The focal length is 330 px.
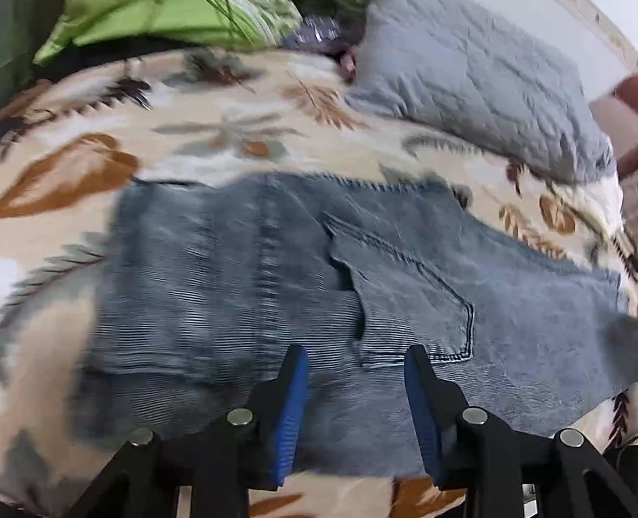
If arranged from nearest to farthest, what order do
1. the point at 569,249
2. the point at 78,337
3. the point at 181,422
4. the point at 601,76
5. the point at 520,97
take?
the point at 181,422, the point at 78,337, the point at 569,249, the point at 520,97, the point at 601,76

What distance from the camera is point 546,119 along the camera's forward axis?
50.7 centimetres

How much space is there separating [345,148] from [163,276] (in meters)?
0.29

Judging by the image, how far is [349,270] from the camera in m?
0.20

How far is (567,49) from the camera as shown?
715 millimetres

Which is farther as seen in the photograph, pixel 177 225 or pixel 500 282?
pixel 500 282

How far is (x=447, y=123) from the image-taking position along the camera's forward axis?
53.8cm

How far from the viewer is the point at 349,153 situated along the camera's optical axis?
1.282 feet

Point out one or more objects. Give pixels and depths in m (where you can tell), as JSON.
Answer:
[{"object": "grey quilted pillow", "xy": [474, 76], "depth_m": 0.490}, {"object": "leaf-patterned blanket", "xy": [58, 179]}]

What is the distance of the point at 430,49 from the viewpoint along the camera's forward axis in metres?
0.49

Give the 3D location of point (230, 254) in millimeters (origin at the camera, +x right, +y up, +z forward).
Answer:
(-53, 3, 193)

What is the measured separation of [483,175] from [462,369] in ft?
1.33

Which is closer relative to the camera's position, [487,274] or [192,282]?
[192,282]

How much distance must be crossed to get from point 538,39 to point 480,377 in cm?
81.6

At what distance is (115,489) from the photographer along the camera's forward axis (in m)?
0.05

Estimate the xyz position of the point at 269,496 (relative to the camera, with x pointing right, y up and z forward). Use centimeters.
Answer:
(-3.1, -12.9, 14.8)

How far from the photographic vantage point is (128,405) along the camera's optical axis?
0.13 meters

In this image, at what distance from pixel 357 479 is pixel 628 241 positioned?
89.7cm
